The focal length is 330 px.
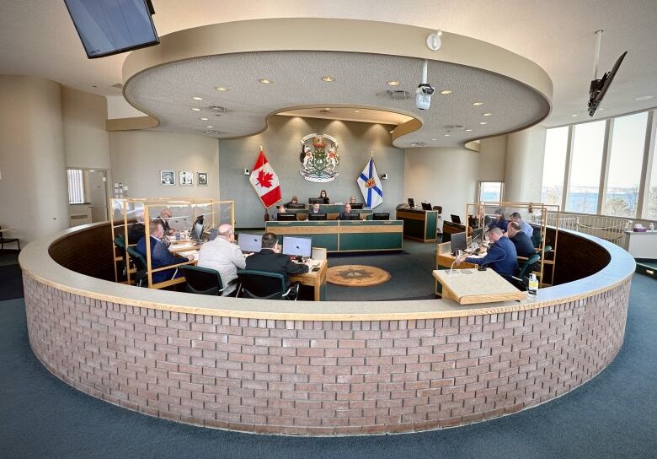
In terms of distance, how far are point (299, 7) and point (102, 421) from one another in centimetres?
500

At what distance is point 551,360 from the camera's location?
8.70 feet

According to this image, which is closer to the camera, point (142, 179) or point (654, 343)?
point (654, 343)

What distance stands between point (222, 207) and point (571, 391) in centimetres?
1103

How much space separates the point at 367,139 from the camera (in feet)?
43.7

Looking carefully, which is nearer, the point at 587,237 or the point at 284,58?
the point at 284,58

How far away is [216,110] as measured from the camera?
6828mm

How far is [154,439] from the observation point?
2260 millimetres

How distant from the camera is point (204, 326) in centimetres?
229

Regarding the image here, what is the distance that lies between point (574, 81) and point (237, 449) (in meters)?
8.79

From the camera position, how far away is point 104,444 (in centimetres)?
220

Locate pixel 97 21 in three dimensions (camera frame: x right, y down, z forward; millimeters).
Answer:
(-2509, -2253, 3621)

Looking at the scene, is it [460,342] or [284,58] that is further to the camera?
[284,58]

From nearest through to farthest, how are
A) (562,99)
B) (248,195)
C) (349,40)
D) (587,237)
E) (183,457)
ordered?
(183,457)
(349,40)
(587,237)
(562,99)
(248,195)

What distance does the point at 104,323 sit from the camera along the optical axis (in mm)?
2551

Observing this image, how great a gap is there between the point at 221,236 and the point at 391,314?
2.61 m

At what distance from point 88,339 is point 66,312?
32 cm

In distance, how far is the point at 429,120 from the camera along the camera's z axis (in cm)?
762

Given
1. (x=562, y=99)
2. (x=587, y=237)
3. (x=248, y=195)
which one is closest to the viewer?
(x=587, y=237)

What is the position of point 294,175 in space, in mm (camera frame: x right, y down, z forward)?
(-1312, -2057, 12836)

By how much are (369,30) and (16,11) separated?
5.05 m

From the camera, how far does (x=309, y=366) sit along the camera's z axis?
7.35 ft

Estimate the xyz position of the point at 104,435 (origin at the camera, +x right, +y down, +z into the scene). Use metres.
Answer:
(-1.53, 1.41, 2.28)
